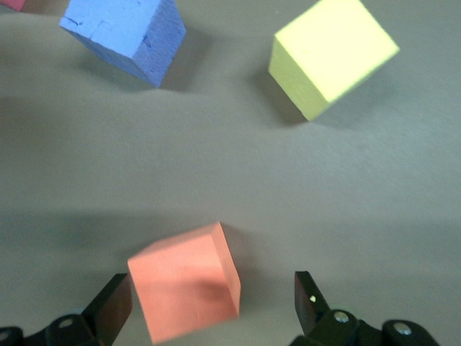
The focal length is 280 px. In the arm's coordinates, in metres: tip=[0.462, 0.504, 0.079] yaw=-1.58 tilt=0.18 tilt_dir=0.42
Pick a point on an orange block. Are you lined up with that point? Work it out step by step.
Orange block: at (184, 275)
Spot straight below the gripper: (218, 265)
Offset right in the image ≈ -0.023 m
Offset up in the image ≈ -0.007 m
Image right, in the arm's axes = (cos(yaw), sin(yaw)) = (cos(-1.58), sin(-1.58)) = (-0.009, -1.000)
Image up, in the arm's axes = (-sin(yaw), cos(yaw)) = (1.000, -0.009)
Move = offset right × image right + offset up × image up = -0.023 × (-0.009, -1.000) + (-0.007) × (1.000, -0.009) = (-0.007, 0.023) m
New position = tip + move = (0.462, 0.504) + (-0.007, 0.023) = (0.455, 0.527) m
Length of the move = √((-0.007)² + 0.023²) = 0.024 m
Lined up (within 0.02 m)? 0.024 ≥ 0.02, so no
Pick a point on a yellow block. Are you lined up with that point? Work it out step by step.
Yellow block: at (327, 50)
Spot straight below the gripper: (218, 265)
Offset right in the image ≈ 0.075 m
Offset up in the image ≈ 0.142 m
Image right, in the arm's axes = (cos(yaw), sin(yaw)) = (cos(-1.58), sin(-1.58)) = (-0.009, -1.000)
Image up, in the arm's axes = (-sin(yaw), cos(yaw)) = (1.000, -0.009)
Move = offset right × image right + offset up × image up = 0.075 × (-0.009, -1.000) + 0.142 × (1.000, -0.009) = (0.141, -0.076) m
New position = tip + move = (0.462, 0.504) + (0.141, -0.076) = (0.603, 0.428) m
Length of the move = √(0.141² + (-0.076)²) = 0.160 m
Lined up (within 0.02 m)? 0.160 ≥ 0.02, so no
